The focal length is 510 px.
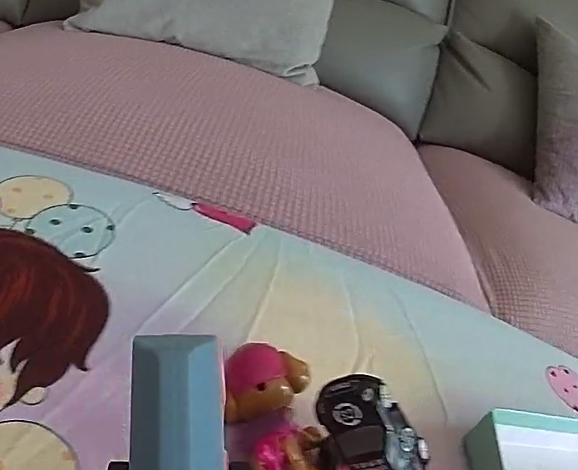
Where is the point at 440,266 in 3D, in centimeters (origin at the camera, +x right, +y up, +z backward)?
(15.4, -2.6, -50.4)

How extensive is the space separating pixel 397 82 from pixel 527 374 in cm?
67.6

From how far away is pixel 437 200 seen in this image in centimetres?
66.4

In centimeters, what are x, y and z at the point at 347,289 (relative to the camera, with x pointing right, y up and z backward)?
(4.3, -3.8, -37.4)

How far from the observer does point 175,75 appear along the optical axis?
63.2cm

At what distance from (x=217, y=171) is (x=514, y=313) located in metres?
0.350

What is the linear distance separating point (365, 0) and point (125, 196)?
75.1cm

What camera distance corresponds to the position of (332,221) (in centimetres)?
47.5

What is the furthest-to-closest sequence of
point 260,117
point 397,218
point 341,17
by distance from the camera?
point 341,17 > point 260,117 > point 397,218

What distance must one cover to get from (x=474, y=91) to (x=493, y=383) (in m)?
0.735

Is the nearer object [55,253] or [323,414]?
[323,414]

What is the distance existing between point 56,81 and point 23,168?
0.216 meters

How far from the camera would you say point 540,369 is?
0.398 metres

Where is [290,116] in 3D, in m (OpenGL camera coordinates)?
(0.007, 0.153, -0.646)

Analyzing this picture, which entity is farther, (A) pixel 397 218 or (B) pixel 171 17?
(B) pixel 171 17

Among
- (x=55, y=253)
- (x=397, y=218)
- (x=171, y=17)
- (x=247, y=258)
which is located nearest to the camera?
(x=55, y=253)

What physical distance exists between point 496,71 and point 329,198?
65.5cm

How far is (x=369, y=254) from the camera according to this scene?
18.23 inches

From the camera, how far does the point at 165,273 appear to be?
310 mm

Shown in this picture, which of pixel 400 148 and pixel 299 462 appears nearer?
pixel 299 462

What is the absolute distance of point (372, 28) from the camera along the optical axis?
900mm

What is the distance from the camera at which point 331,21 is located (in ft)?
2.857

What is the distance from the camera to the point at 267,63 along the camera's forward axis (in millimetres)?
771
